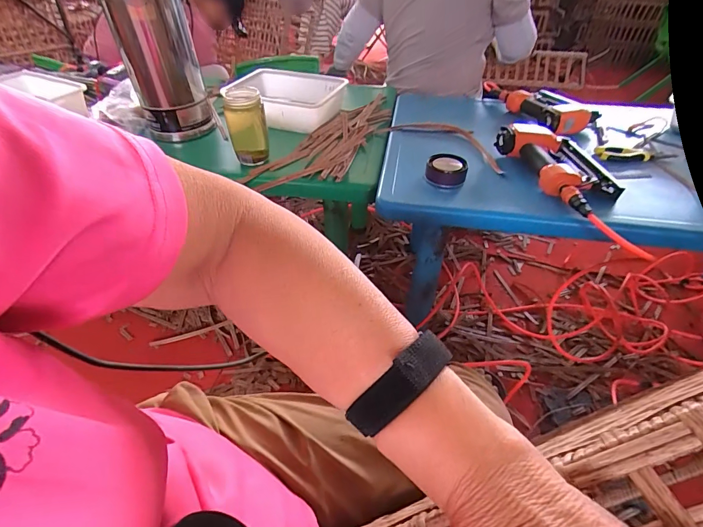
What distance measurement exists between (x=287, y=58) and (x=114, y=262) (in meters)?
1.09

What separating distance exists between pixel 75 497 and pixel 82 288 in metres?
0.09

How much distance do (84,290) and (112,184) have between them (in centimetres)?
5.4

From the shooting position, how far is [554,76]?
148.6 cm

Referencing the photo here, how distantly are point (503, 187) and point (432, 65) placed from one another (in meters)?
0.58

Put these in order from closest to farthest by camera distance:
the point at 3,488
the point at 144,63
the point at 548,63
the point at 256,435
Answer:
the point at 3,488
the point at 256,435
the point at 144,63
the point at 548,63

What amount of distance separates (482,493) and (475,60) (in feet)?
4.13

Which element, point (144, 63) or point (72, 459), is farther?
point (144, 63)

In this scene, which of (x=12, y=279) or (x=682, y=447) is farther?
(x=682, y=447)

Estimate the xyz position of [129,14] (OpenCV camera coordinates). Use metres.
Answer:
(-0.370, -0.415, 0.637)

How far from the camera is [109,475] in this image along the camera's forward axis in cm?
15.6

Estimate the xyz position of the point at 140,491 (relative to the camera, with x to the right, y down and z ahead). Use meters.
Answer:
(-0.094, 0.101, 0.170)

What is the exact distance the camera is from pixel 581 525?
6.79 inches

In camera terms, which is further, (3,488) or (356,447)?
(356,447)

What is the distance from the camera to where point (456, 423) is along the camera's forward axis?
0.21m

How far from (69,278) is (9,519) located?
0.09m

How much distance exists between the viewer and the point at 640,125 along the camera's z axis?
0.91 metres

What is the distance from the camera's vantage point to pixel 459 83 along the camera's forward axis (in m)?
1.11

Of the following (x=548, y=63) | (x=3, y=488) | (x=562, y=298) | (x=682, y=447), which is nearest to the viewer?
(x=3, y=488)

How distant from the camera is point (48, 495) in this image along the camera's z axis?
0.452ft

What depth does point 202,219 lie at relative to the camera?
22.0 centimetres

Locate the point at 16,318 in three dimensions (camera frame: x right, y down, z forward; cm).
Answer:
(-16.2, 2.7, 18.5)

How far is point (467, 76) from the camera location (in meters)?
1.12
